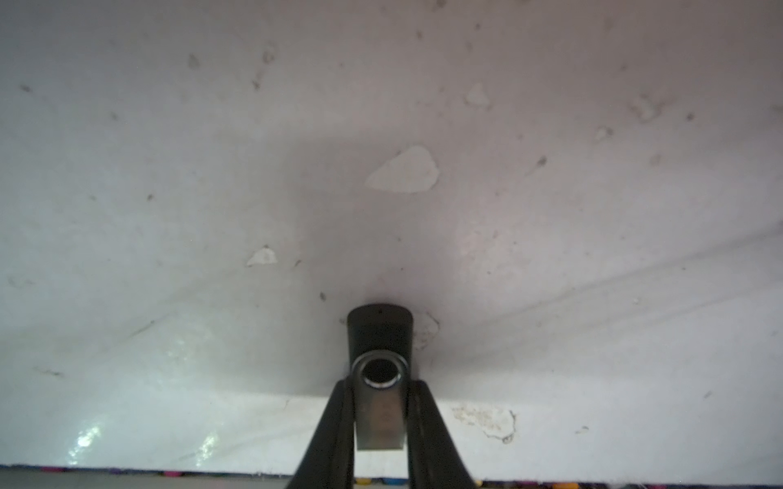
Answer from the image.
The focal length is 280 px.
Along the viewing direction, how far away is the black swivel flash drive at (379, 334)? about 82 millimetres
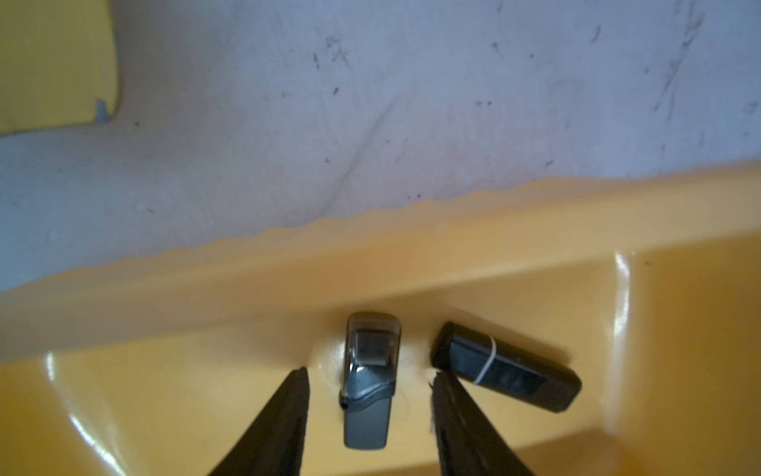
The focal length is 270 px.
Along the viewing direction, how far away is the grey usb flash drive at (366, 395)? about 98 millimetres
